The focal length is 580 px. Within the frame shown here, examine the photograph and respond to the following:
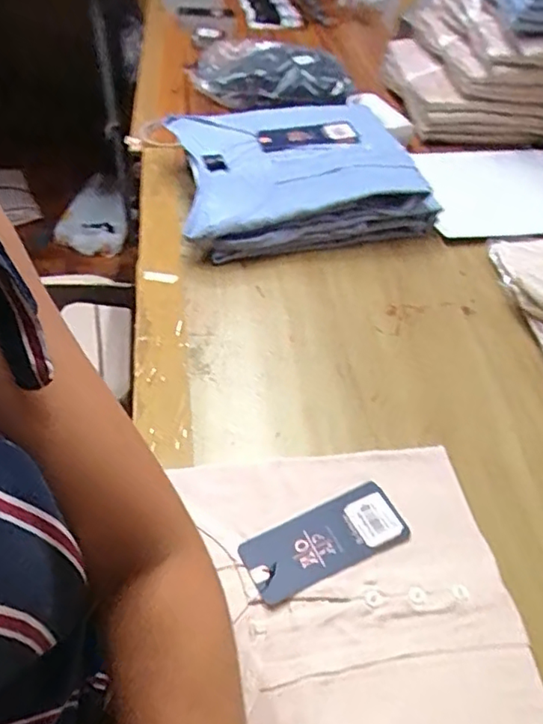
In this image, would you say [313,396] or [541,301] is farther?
[541,301]

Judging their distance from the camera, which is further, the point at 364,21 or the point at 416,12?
the point at 364,21

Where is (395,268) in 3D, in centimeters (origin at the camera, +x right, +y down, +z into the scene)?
(14.1, -10.7, 65.4)

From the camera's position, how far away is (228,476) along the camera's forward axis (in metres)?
0.437

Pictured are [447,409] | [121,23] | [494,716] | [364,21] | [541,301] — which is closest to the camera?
[494,716]

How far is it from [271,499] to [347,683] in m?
0.129

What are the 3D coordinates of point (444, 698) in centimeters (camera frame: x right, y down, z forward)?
(10.5, 20.4, 34.9)

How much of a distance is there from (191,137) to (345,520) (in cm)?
49.4

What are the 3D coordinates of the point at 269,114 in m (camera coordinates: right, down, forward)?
(-0.003, -0.333, 0.774)

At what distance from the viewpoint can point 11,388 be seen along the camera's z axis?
22.9 cm

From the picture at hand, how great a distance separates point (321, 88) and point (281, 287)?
43.5 cm

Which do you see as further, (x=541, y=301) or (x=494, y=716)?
(x=541, y=301)

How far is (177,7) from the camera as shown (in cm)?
114.6

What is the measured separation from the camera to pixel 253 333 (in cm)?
57.4

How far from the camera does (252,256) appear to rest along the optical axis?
2.113 ft

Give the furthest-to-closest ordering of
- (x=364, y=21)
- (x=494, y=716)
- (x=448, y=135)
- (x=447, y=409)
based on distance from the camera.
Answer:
(x=364, y=21)
(x=448, y=135)
(x=447, y=409)
(x=494, y=716)

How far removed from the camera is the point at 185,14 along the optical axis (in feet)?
3.743

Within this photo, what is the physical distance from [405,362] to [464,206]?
0.468 m

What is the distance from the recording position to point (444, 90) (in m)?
0.894

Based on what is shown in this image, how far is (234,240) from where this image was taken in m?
0.605

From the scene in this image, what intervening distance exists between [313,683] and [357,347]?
0.316 meters

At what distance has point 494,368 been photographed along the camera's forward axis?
566 mm

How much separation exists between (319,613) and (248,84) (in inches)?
30.75
